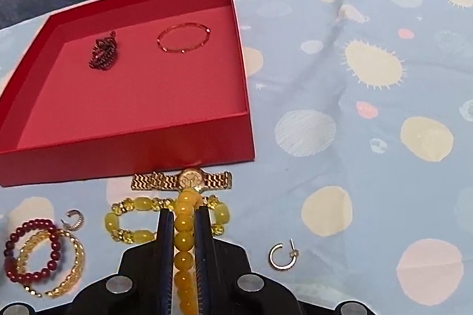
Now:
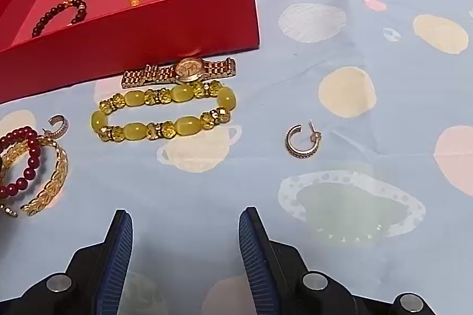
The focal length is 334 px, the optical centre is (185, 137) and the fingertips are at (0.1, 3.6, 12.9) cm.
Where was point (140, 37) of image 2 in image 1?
[148, 146]
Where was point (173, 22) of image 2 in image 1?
[178, 137]
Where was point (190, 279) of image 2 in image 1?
out of view
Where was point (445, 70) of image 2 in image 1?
[425, 181]
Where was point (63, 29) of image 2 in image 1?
[78, 140]
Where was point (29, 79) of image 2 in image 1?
[47, 169]
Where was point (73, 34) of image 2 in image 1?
[87, 142]
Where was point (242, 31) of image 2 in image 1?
[240, 148]
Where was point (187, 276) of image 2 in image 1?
out of view
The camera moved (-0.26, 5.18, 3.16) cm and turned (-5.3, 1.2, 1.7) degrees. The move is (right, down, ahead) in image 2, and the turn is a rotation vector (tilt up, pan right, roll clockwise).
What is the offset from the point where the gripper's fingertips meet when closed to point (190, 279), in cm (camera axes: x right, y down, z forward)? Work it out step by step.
Same point in image 1: out of view, so can't triangulate
Estimated depth: about 14.0 cm
Right of the camera: about 0.2 cm
Down from the camera: about 6.4 cm
Offset = (right, down, depth) - fingertips = (0.2, 6.4, 14.0) - (0.1, 3.6, 12.9) = (0.1, 2.8, 1.1) cm
Between the fingers? no
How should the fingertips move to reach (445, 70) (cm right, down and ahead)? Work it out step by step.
Same point in image 1: (425, 181)
Lens distortion: too large to triangulate
Estimated depth: about 16.3 cm
Right of the camera: about 16.7 cm
Down from the camera: about -4.3 cm
Offset = (right, down, depth) - fingertips = (16.7, -4.3, 16.3) - (0.1, 3.6, 12.9) = (16.6, -7.9, 3.4) cm
Between the fingers? no
